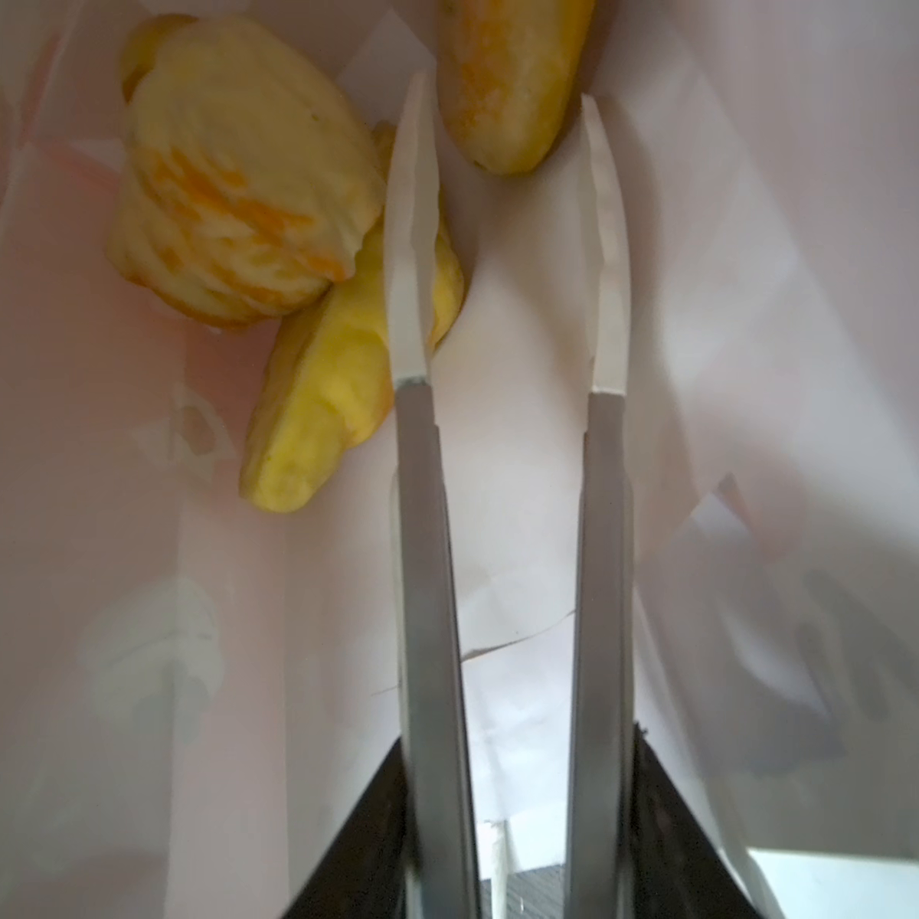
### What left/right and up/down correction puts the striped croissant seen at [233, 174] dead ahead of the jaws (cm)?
left 7.1 and up 9.0

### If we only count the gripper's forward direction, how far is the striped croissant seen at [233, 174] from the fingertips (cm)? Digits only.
8.8

